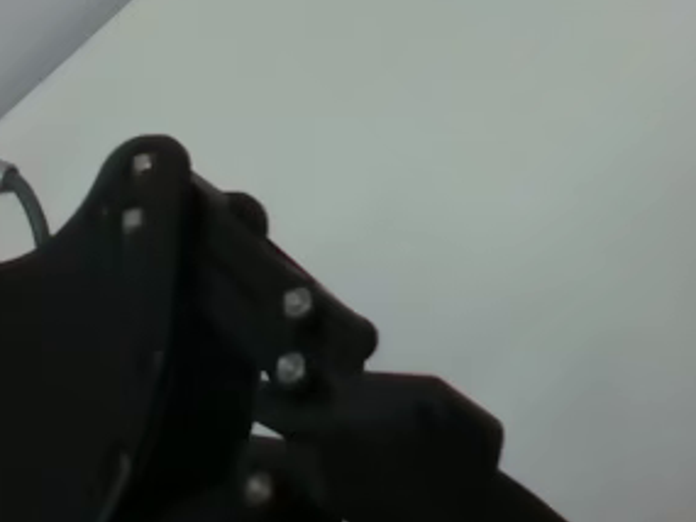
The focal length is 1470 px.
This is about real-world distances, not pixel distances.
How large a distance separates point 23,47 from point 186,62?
121 millimetres

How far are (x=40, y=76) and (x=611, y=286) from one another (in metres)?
0.370

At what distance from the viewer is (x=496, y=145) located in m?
0.527

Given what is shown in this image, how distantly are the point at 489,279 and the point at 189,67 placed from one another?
0.212 m

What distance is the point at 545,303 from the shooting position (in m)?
0.477

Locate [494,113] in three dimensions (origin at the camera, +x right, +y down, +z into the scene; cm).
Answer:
(5.4, -5.4, 53.7)

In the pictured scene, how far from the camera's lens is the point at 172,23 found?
2.200ft

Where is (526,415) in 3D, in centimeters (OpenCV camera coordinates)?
(5.5, 4.7, 45.7)

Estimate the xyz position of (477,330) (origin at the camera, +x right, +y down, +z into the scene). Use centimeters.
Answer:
(4.2, 2.3, 48.5)

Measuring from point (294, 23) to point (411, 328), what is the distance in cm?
18.3

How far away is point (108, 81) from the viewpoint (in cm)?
66.7

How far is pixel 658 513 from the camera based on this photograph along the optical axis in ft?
1.374

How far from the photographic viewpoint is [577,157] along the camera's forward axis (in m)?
0.505

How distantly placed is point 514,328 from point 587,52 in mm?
116

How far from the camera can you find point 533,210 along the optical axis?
501 mm

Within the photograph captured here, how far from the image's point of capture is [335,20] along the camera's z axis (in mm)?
614

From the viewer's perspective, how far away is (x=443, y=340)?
19.29 inches
